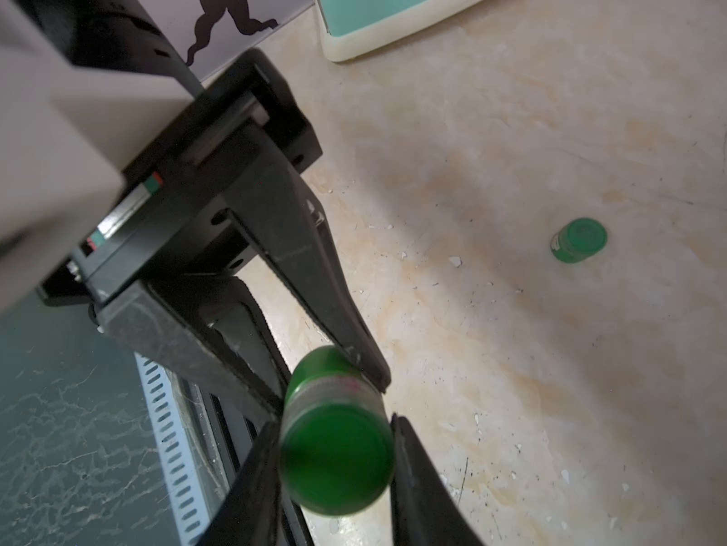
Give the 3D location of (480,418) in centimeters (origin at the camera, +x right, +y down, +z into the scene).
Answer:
(10.9, 12.8, 31.0)

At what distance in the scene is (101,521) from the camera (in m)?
0.322

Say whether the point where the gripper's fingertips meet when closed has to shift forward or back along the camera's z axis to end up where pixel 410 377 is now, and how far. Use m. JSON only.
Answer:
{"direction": "forward", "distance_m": 0.229}

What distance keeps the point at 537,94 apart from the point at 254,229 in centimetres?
42.5

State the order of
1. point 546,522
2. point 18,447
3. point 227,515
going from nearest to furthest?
1. point 227,515
2. point 546,522
3. point 18,447

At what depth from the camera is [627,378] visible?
12.04 inches

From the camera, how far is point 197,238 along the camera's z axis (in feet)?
0.298

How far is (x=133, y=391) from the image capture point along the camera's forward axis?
1.160ft

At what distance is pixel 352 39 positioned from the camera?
0.398 meters

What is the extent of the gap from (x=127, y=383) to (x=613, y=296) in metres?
0.545

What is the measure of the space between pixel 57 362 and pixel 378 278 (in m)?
0.444

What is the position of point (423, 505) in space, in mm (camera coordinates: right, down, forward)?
(12, 45, 67)

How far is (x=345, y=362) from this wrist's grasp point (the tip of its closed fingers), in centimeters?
2.1

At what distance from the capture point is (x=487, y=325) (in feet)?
1.079

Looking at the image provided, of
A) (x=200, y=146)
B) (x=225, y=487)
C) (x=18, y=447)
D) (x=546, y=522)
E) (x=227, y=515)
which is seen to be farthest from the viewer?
(x=18, y=447)

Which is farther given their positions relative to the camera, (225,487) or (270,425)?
(225,487)

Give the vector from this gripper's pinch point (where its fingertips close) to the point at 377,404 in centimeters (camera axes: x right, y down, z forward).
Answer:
(1.4, -1.2, -0.5)

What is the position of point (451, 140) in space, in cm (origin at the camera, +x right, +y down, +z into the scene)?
(10.5, -15.1, 38.3)

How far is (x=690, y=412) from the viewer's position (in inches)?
11.63

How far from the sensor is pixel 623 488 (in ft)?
0.943

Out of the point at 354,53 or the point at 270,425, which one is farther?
the point at 354,53

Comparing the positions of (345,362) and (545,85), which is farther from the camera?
(545,85)

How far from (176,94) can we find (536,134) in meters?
0.398

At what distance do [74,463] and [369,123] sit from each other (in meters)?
0.541

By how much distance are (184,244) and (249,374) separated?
0.144ft

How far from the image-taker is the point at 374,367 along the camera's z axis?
10.2 cm

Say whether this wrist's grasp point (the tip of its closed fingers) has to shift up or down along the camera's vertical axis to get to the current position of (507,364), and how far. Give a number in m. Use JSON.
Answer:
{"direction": "down", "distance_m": 0.035}
